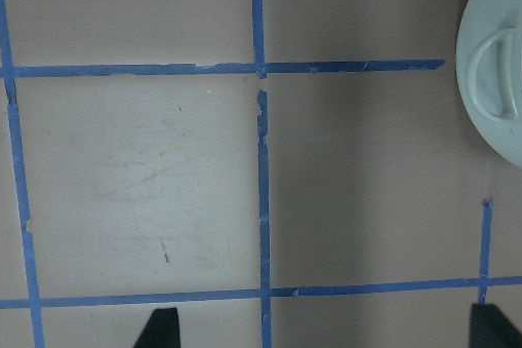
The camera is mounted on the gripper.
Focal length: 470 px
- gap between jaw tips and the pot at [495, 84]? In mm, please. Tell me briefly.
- Close to 291 mm.
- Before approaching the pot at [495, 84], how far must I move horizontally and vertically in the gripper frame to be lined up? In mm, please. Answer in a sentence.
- Move 158 mm right and 83 mm up.
